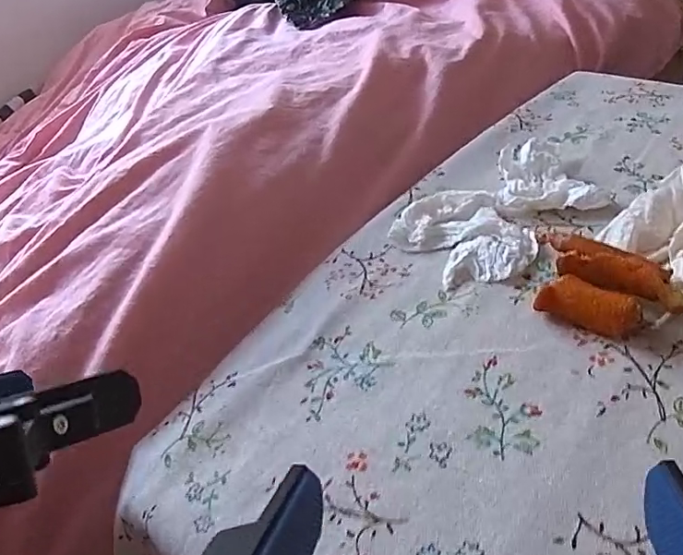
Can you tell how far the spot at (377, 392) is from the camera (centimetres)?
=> 24.4
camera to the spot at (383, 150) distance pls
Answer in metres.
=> 0.394
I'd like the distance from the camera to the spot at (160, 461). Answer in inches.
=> 9.8
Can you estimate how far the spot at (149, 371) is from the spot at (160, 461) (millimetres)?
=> 54
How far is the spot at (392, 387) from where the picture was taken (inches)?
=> 9.6
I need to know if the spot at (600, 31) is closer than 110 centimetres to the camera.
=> yes
